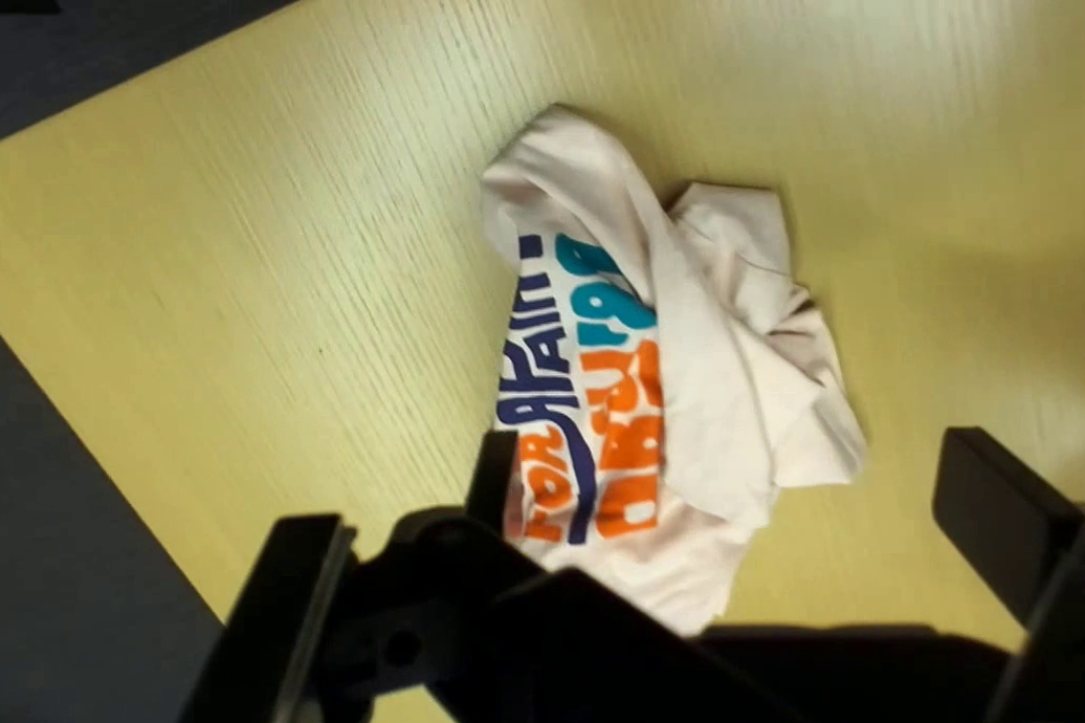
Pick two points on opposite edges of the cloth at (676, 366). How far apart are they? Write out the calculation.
True span ~ 18.1 cm
Endpoints: (501, 377), (836, 357)
Apparent span = sqrt((836 - 501)**2 + (377 - 357)**2) = 336 px
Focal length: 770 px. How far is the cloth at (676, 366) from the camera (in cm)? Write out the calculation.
Depth = focal length * true span / apparent span = 770 * 18.1 / 336 = 41.5 cm
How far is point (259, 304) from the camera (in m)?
0.440
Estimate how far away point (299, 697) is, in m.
0.084
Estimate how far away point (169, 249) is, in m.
0.427
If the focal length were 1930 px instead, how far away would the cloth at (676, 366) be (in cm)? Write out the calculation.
Depth = focal length * true span / apparent span = 1930 * 18.1 / 336 = 104.0 cm
